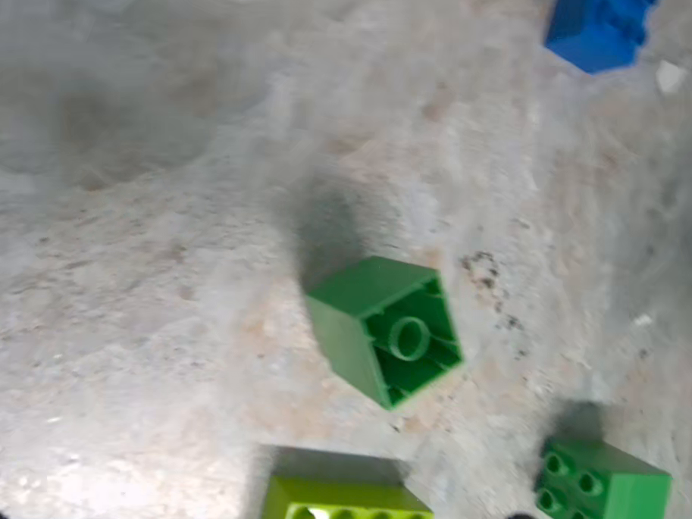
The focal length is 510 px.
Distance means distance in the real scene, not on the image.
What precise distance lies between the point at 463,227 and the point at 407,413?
0.251 feet

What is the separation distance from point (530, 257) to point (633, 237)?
0.065 metres

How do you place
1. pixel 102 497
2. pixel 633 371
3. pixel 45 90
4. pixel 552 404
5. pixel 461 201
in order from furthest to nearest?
pixel 633 371 > pixel 552 404 > pixel 461 201 > pixel 102 497 > pixel 45 90

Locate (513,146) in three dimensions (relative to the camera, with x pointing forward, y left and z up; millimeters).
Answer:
(234, -69, 46)

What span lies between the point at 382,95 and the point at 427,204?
0.149 feet

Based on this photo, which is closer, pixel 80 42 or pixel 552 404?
pixel 80 42

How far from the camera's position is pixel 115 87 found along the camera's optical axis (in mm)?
151

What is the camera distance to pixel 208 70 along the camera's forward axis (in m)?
0.165

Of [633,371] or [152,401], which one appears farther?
[633,371]

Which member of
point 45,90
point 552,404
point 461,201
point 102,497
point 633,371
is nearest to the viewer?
point 45,90

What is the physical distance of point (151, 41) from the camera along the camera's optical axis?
0.155 metres

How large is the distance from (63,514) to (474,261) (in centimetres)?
18.2

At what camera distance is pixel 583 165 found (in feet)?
0.839

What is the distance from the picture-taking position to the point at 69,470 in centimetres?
15.8

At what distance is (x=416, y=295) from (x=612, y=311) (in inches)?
5.82

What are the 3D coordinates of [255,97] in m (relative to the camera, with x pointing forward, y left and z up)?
(0.174, 0.032, 0.053)

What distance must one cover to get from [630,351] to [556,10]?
160mm

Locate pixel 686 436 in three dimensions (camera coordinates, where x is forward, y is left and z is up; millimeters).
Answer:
(317, -179, -89)

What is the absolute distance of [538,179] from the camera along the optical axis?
0.244 m

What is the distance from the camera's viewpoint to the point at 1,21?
133 mm

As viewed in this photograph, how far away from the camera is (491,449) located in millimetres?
250

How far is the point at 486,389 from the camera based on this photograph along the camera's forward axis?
0.243m
